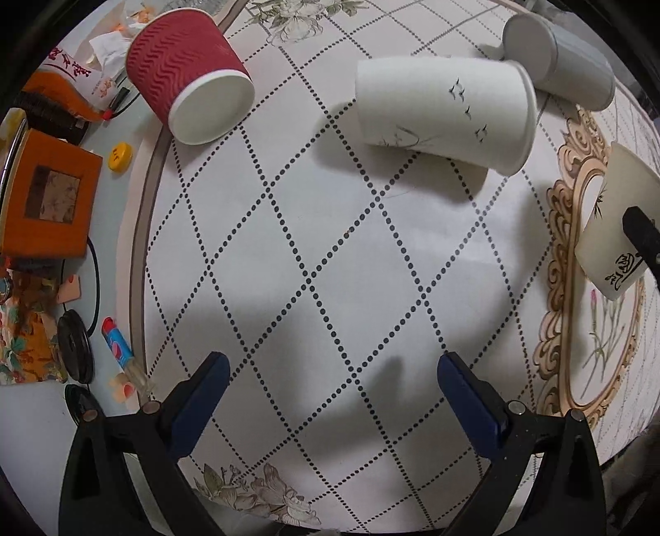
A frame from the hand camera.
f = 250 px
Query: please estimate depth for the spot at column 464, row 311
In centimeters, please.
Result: The camera is 13.8 cm from the spot at column 464, row 311.
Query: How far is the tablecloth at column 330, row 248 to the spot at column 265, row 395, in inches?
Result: Looks like 4.1 in.
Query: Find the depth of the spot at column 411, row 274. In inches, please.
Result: Maybe 5.6 in.
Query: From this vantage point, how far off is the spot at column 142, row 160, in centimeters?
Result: Somewhere near 15.9 cm.
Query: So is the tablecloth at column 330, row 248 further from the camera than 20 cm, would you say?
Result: nope
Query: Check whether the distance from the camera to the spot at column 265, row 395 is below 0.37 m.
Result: yep
